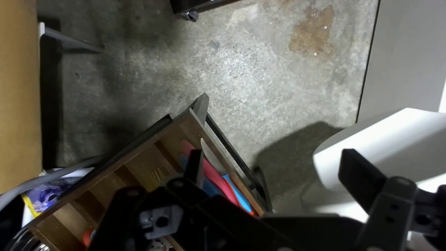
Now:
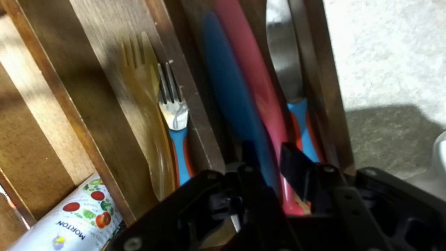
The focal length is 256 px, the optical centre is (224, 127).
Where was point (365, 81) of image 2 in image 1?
[284, 116]
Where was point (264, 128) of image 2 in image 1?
[217, 189]
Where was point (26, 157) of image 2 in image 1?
hidden
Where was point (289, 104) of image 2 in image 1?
[223, 176]
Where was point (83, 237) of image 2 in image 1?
out of view
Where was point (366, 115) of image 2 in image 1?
[294, 138]
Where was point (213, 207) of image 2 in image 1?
on the gripper
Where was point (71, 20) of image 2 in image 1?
[129, 173]
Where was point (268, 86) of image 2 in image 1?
[213, 174]
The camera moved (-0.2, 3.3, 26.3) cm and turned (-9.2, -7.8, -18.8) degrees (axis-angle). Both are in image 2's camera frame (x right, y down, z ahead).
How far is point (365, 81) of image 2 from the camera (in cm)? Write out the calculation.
In image 1: (284, 116)
Lens distortion: small
Corrected for the turn = (284, 116) rotated by (9.2, 7.8, 18.8) degrees = (330, 101)
Parallax in x = 330 - 365 = -35 px
Pixels from centre = 330 - 224 = 106 px
Depth = (focal length * move right - pixels from centre * move ahead) / parallax = (256 * (-0.2) - 106 * 26.3) / (-35) = (-51.2 - 2787.8) / (-35) = -2839 / (-35) = 81.1 cm
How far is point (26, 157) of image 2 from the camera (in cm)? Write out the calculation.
In image 1: hidden, so can't triangulate
Depth by eye ≈ 18.5 cm
